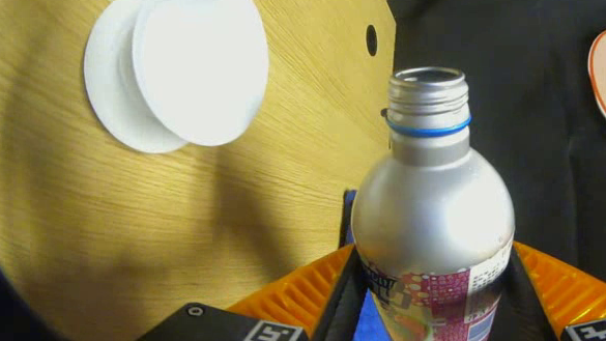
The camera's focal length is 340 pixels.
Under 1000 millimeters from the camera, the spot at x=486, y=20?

Yes.

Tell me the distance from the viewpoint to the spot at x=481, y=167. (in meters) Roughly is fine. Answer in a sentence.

The camera sees the spot at x=481, y=167 at a depth of 0.09 meters.

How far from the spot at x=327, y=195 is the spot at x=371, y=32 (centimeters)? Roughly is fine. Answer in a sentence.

The spot at x=371, y=32 and the spot at x=327, y=195 sit about 33 centimeters from each other.

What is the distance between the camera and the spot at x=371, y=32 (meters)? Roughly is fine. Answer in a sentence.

The distance between the lens and the spot at x=371, y=32 is 0.51 meters.

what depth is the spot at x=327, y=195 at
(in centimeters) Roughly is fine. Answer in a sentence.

The estimated depth of the spot at x=327, y=195 from the camera is 38 centimeters.

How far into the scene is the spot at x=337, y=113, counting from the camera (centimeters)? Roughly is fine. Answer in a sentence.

In this image, the depth of the spot at x=337, y=113 is roughly 41 centimeters.

